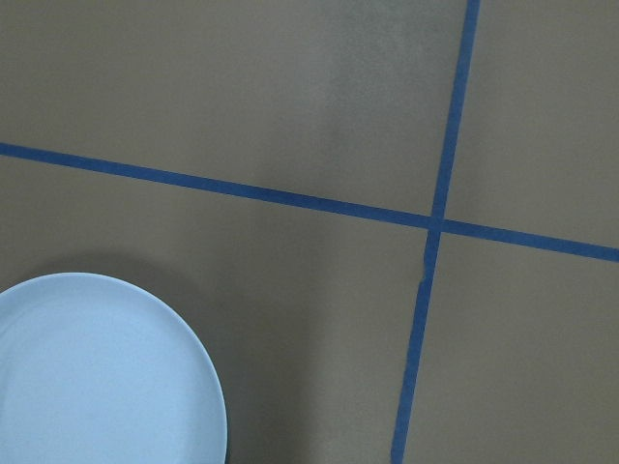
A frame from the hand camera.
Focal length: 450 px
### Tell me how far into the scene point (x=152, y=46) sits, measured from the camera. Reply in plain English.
The distance from the camera to point (x=152, y=46) is 36.1 cm.

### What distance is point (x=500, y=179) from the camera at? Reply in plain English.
The estimated depth of point (x=500, y=179) from the camera is 33.9 cm.

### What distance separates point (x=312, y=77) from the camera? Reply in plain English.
Point (x=312, y=77) sits 35.2 cm from the camera.

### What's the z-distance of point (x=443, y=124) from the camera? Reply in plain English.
From the viewpoint of this photo, point (x=443, y=124) is 34.4 cm away.

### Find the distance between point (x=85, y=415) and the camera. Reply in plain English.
The range from the camera to point (x=85, y=415) is 34.0 cm.

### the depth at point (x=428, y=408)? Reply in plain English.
Point (x=428, y=408) has a depth from the camera of 33.2 cm.

